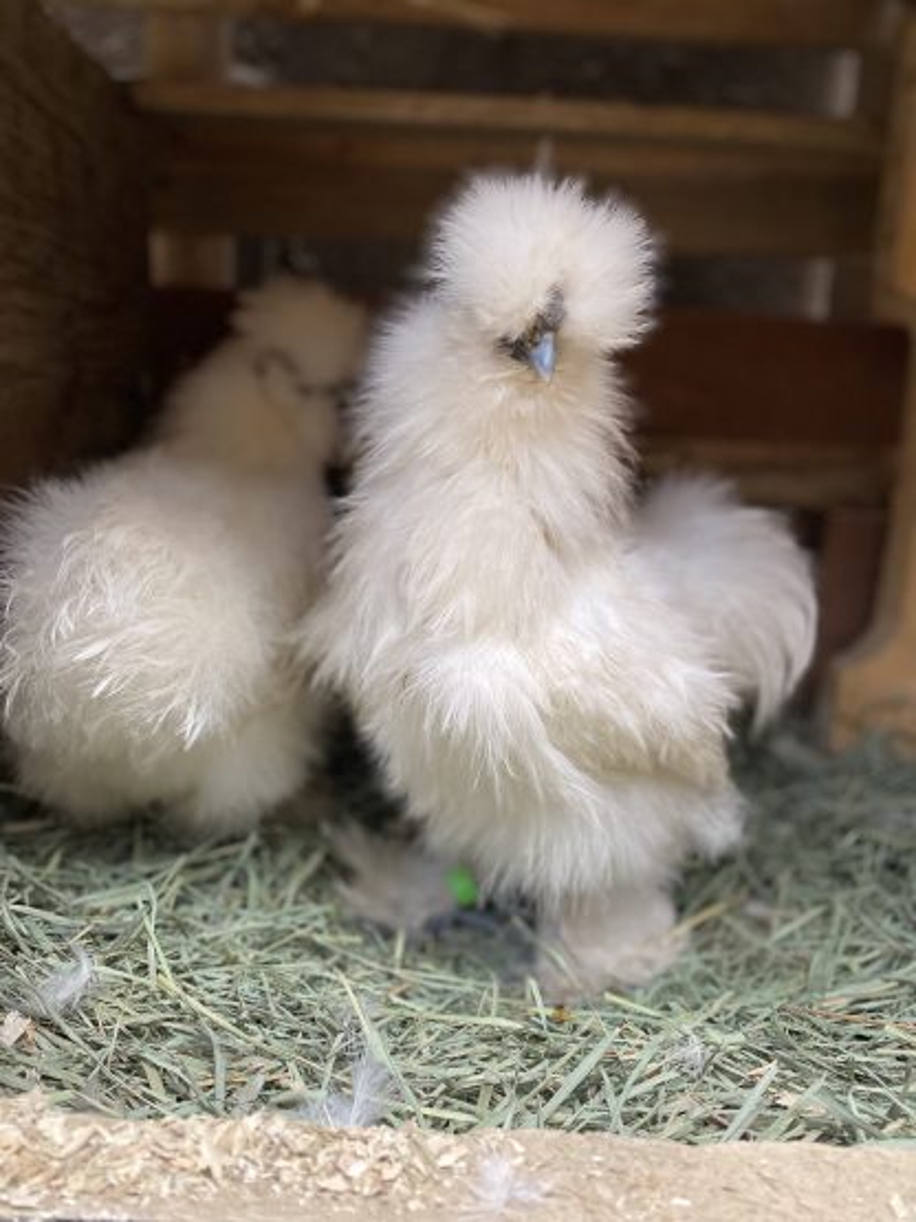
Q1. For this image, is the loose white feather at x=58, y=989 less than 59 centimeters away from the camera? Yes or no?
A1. No

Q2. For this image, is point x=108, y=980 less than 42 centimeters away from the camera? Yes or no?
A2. No

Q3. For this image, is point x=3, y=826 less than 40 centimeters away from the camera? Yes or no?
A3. No

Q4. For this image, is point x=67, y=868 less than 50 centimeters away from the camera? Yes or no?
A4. No

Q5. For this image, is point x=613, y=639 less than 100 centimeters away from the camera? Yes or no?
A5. Yes

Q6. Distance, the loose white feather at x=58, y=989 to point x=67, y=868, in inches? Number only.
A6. 4.6

